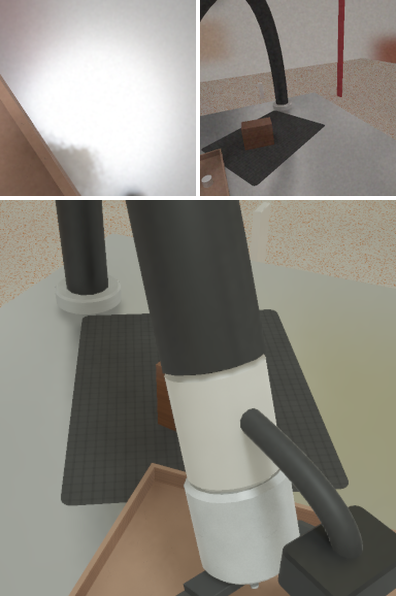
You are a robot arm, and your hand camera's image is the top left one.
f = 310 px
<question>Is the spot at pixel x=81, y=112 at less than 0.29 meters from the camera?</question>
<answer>yes</answer>
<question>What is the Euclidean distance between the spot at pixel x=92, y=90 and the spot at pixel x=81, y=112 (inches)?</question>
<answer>0.5 inches</answer>
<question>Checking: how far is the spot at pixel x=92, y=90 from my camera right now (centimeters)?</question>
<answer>15.0 centimeters</answer>
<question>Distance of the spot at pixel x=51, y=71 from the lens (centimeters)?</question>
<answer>15.0 centimeters</answer>
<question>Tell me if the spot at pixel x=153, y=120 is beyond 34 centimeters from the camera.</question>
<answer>no</answer>
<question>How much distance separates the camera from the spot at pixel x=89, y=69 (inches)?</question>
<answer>6.0 inches</answer>
